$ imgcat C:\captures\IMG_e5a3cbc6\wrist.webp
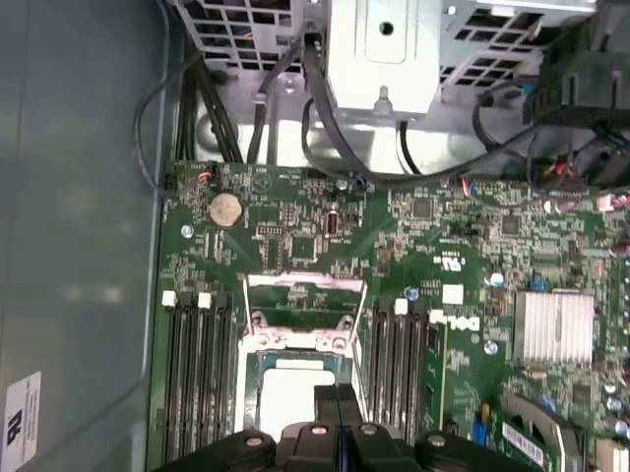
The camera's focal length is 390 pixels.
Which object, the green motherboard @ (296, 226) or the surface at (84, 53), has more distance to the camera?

The green motherboard @ (296, 226)

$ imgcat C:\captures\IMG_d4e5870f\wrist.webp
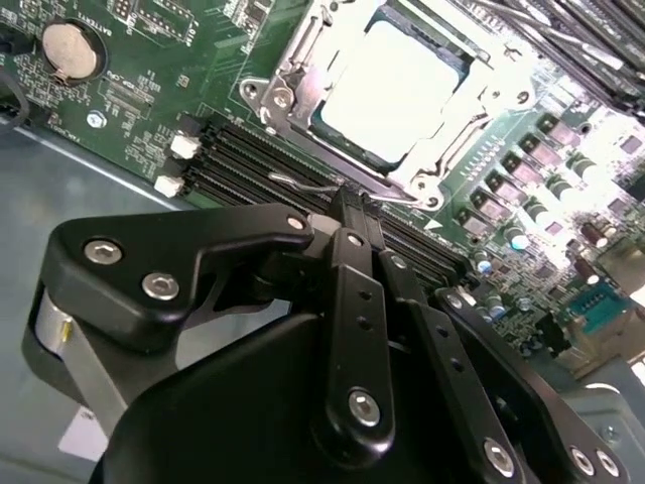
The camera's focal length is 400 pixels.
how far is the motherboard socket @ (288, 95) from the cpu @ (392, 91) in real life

Approx. 4.0 cm

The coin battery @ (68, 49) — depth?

Approx. 15.1 cm

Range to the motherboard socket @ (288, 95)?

Approx. 15.7 cm

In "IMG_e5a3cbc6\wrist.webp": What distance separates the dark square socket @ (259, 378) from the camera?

Approx. 23.7 cm

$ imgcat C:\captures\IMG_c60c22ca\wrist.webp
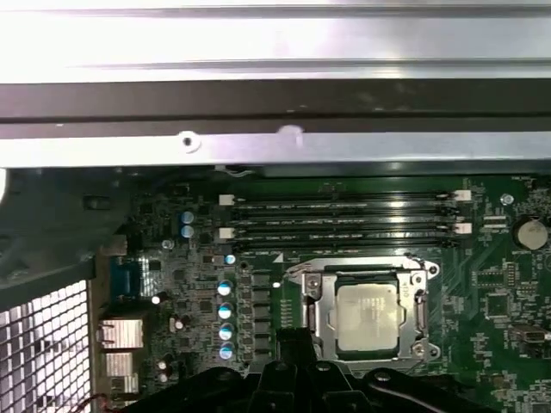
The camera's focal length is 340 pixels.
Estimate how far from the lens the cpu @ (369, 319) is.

Approx. 22.0 cm

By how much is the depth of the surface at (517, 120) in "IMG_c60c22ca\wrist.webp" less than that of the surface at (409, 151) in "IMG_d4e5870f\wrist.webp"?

9.0 cm

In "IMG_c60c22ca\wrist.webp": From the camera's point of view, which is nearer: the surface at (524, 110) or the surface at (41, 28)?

The surface at (524, 110)

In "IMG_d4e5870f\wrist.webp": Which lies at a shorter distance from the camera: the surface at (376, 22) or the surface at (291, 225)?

The surface at (291, 225)

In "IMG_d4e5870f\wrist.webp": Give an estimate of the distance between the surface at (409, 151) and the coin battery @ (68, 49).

Approx. 13.9 cm

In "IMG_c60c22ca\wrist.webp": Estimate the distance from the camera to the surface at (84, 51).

Approx. 24.4 cm

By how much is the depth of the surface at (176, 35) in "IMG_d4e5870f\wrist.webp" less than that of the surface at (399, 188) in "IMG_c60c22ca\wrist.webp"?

7.3 cm

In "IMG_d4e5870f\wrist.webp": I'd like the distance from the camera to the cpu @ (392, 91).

Approx. 15.3 cm

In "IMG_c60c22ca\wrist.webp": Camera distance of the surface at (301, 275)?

Approx. 22.5 cm

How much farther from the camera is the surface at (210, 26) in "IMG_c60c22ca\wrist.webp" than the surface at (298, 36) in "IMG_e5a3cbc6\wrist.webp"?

3.6 cm

